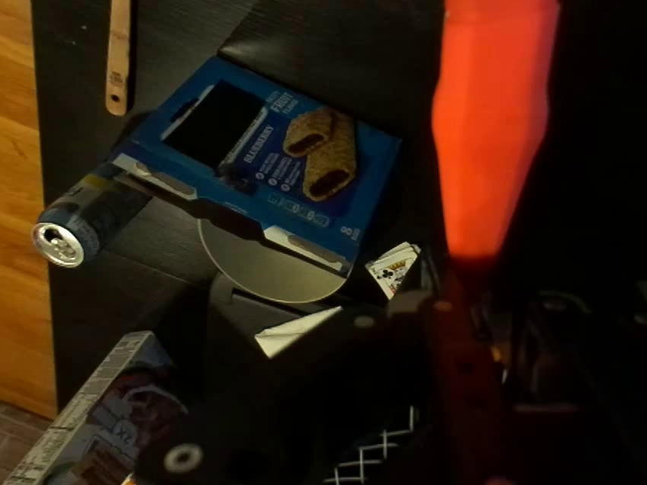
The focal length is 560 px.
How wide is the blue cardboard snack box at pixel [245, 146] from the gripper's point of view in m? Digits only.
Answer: 0.199
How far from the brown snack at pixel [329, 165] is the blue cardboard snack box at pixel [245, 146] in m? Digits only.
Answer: 0.073
